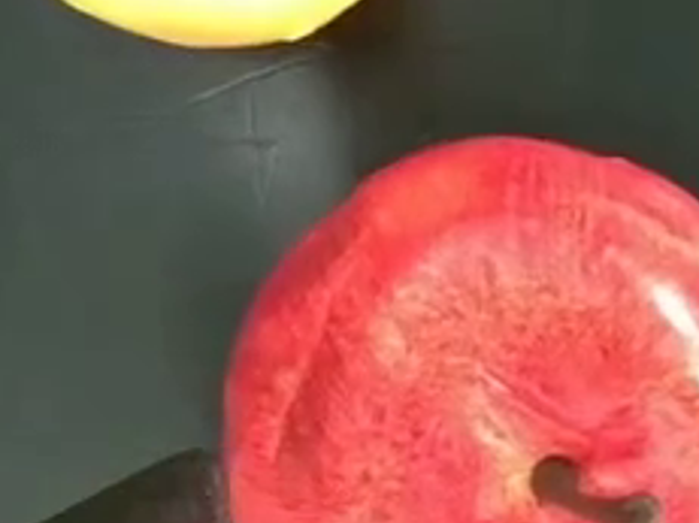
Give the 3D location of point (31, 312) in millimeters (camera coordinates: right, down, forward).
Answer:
(-55, 9, 183)

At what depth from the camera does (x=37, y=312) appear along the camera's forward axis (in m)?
0.183

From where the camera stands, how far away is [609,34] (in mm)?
168

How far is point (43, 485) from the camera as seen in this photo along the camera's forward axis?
0.609ft

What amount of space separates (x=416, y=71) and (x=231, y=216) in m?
0.041

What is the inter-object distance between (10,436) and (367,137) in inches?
3.30

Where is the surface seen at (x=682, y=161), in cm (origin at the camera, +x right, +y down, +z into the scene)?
(5.9, -1.8, 16.9)

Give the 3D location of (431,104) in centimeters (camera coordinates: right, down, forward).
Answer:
(1.5, -2.7, 17.2)

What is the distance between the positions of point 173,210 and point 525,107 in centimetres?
6.4

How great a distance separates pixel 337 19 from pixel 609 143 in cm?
5.1

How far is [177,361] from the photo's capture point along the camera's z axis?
181mm

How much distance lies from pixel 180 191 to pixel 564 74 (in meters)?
0.070

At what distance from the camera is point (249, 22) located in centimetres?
14.2

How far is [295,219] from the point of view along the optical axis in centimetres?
17.7

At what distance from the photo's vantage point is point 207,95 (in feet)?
0.577

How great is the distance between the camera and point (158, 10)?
0.140 metres

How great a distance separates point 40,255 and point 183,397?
0.114 feet

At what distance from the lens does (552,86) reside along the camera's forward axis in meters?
0.170
